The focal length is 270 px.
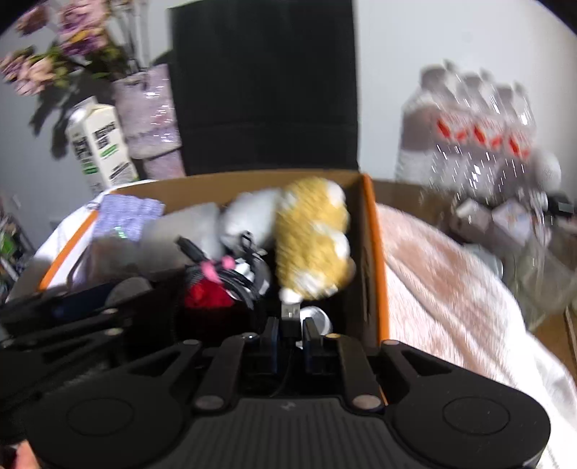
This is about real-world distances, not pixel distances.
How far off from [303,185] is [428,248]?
134 millimetres

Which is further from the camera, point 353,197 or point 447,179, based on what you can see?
point 447,179

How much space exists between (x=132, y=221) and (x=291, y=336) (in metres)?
0.246

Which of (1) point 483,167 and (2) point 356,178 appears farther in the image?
(1) point 483,167

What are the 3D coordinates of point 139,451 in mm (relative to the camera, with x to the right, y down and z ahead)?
(-29, 36, 35)

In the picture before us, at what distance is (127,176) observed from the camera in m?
0.398

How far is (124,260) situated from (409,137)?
0.423m

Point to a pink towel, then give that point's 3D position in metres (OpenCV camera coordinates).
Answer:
(444, 274), at (0.139, 0.013, 0.213)

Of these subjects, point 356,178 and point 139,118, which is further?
point 139,118

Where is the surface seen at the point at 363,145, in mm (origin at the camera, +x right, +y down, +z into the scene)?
(120, -187, 399)

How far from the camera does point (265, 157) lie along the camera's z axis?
34.2 centimetres

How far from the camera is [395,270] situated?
24.2 centimetres

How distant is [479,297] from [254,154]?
1.028 ft

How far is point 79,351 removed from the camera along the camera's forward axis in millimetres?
73

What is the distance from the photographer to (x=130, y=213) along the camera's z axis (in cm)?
27.2

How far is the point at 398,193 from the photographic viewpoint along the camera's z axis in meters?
0.399

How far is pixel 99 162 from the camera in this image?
0.331 m

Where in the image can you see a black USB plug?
[290, 314]

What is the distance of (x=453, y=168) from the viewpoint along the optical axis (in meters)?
0.372
